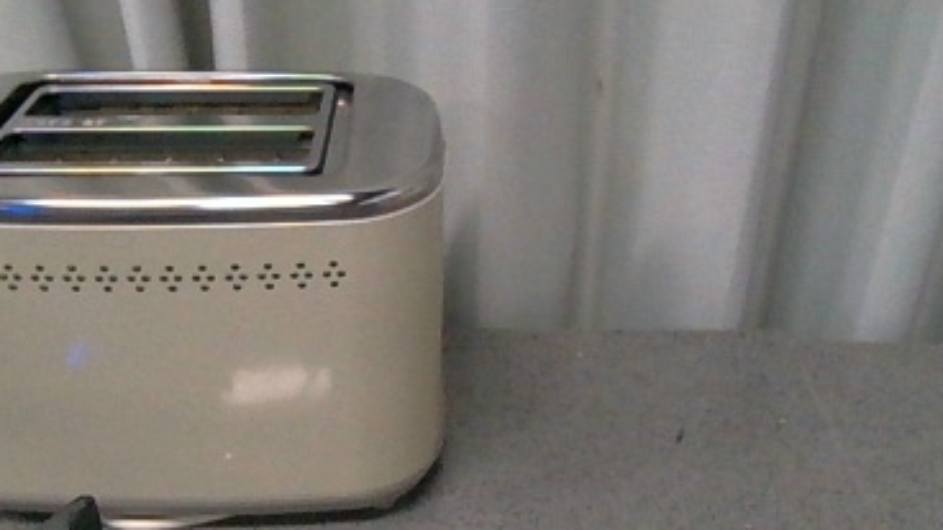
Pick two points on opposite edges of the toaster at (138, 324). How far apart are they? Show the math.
Real size ~ 22.6 cm
Edges: (138, 72), (138, 523)
Size in the image = 523 - 72 = 451 px
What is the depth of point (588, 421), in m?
0.583
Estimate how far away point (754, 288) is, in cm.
67.0
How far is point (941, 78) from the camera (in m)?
0.573
